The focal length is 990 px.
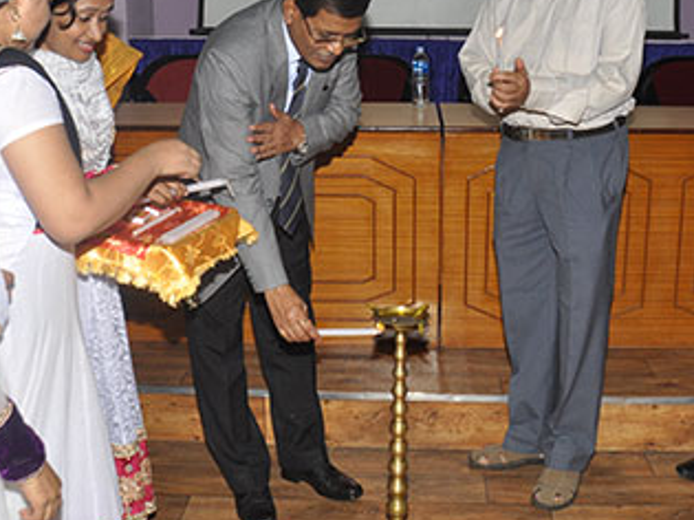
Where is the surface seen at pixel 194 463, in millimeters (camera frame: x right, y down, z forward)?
(-482, 645, 3202)

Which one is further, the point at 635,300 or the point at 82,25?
the point at 635,300

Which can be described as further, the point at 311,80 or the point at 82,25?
the point at 311,80

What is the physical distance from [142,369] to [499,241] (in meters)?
1.38

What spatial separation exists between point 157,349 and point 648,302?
1803 mm

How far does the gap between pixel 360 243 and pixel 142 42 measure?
12.7 feet

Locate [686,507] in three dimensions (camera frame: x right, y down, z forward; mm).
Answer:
(984, 716, 2893)

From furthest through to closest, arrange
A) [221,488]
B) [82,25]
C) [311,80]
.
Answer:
[221,488], [311,80], [82,25]

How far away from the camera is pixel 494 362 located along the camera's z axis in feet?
11.5

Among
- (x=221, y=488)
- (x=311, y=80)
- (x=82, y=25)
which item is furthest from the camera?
(x=221, y=488)

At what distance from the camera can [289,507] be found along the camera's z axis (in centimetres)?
291

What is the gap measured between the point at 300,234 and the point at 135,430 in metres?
0.67

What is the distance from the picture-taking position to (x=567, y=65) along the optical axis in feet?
8.84

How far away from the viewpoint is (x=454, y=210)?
11.5ft

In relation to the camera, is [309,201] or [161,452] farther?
[161,452]

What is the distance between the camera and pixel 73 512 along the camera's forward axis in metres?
1.98

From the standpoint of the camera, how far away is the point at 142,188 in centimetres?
178

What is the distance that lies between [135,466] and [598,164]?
4.80 ft

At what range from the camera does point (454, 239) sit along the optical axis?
11.6ft

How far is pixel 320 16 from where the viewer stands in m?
2.21

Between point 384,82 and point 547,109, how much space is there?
2.46 metres

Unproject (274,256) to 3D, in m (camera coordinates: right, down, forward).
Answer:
(-0.17, -0.01, 2.36)

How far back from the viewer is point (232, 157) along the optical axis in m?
2.38
